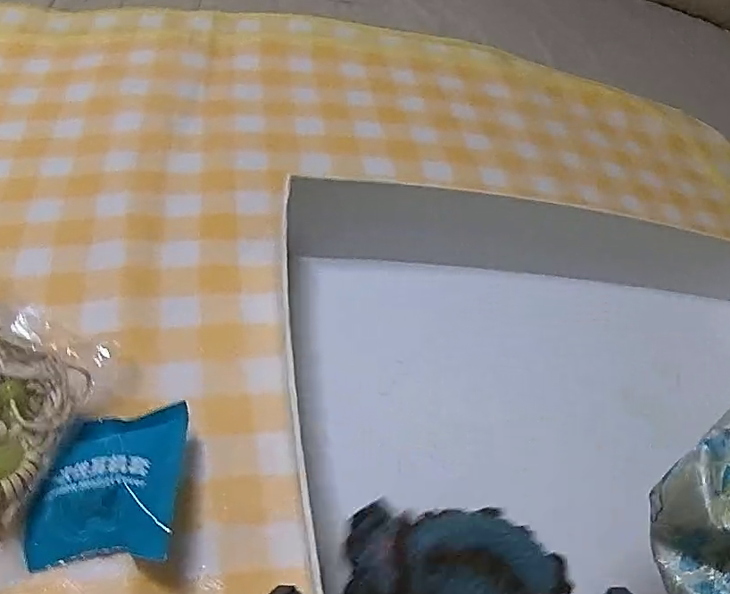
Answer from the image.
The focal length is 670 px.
Q: Pick the farther one: the blue packet near [110, 485] or point [658, 184].
A: Point [658, 184]
Q: How much distance separates the camera from the white box near [526, 231]?
A: 34.4 centimetres
Q: Guess how far point [296, 107] is from the lens.
A: 43.0 centimetres
Q: farther from camera: point [198, 276] or point [159, 581]?
A: Point [198, 276]
Q: Point [190, 253] is how far from the camera?
A: 32.5 centimetres
